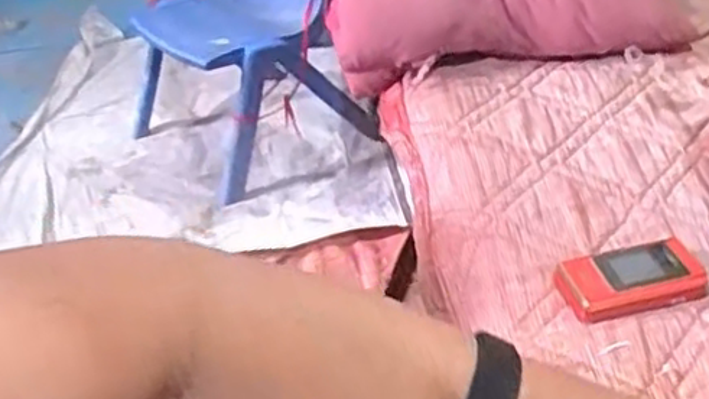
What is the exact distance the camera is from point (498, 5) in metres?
0.917

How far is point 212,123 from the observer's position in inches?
68.87

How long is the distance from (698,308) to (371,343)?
345mm

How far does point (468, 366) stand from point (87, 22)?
5.867ft

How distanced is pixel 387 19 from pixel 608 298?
41.9 cm

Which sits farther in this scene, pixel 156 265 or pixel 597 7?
pixel 597 7

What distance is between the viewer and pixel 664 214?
2.335 feet

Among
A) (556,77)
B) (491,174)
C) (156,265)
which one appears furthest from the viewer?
(556,77)

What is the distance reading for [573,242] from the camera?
68.1 cm

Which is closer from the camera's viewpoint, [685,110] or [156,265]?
[156,265]

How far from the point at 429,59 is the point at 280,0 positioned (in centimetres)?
73.0

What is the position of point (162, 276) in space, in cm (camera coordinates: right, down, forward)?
(-6.9, 2.8, 34.3)

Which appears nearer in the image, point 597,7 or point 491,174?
point 491,174

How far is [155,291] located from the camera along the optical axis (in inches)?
13.35

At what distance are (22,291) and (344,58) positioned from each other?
61.9 cm

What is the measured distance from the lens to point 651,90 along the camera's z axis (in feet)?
2.856

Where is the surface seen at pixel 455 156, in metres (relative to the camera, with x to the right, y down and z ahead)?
(0.092, -0.039, 0.797)

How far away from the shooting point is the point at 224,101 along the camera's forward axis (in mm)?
1779

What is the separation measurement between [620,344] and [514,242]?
0.136 m

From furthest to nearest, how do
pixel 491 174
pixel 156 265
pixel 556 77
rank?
pixel 556 77 > pixel 491 174 > pixel 156 265

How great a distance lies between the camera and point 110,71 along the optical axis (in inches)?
72.46

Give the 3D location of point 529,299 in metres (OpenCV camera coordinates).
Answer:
(0.125, 0.072, 0.629)

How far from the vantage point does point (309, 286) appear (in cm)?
36.5
